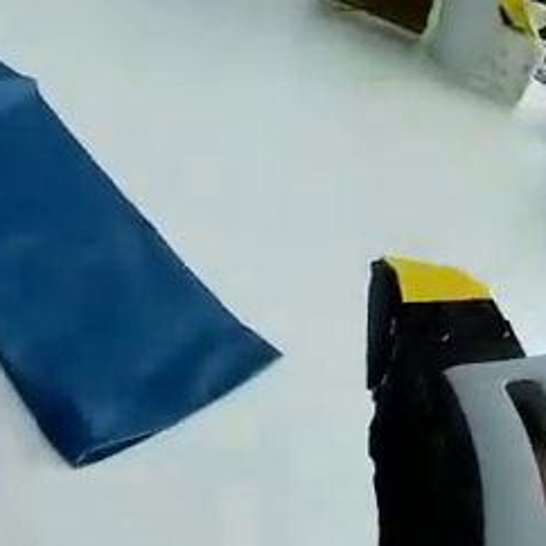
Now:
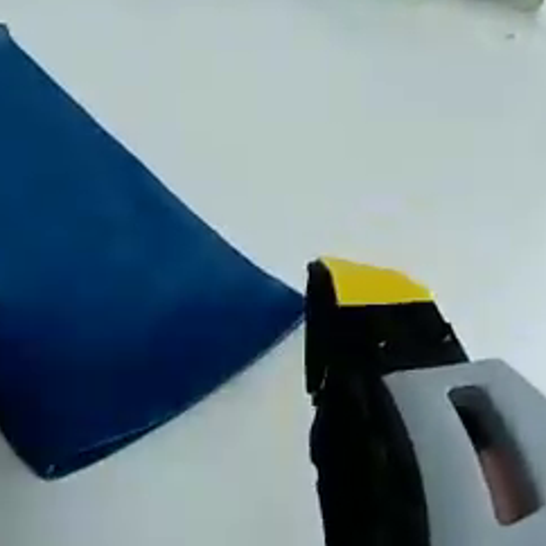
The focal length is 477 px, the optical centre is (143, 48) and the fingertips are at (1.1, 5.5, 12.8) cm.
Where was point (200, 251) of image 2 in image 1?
[194, 304]
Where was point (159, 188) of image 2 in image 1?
[165, 248]
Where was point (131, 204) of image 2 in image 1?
[141, 260]
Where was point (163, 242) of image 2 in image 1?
[165, 295]
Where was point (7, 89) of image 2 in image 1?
[36, 145]
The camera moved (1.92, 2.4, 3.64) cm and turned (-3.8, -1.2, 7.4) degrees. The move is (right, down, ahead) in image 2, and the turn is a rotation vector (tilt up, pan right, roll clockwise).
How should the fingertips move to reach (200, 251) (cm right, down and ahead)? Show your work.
In image 1: (194, 304)
Lens distortion: too large to triangulate
Estimated depth ≈ 14.2 cm
Right of the camera ≈ 1.8 cm
Down from the camera ≈ 6.5 cm
Offset = (right, down, depth) - fingertips = (1.8, 6.5, 14.2) - (1.1, 5.5, 12.8) = (0.7, 1.0, 1.4) cm
Would the fingertips close on that exact spot? maybe
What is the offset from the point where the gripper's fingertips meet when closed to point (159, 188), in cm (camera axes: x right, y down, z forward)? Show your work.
In image 1: (165, 248)
Lens distortion: too large to triangulate
Estimated depth ≈ 16.9 cm
Right of the camera = (x - centre x) × depth / focal length = (159 - 143) × 16.9 / 477 = 0.6 cm
Down from the camera = (y - centre y) × depth / focal length = (188 - 48) × 16.9 / 477 = 5.0 cm
Offset = (right, down, depth) - fingertips = (0.6, 5.0, 16.9) - (1.1, 5.5, 12.8) = (-0.5, -0.5, 4.1) cm
Would the fingertips close on that exact spot? no
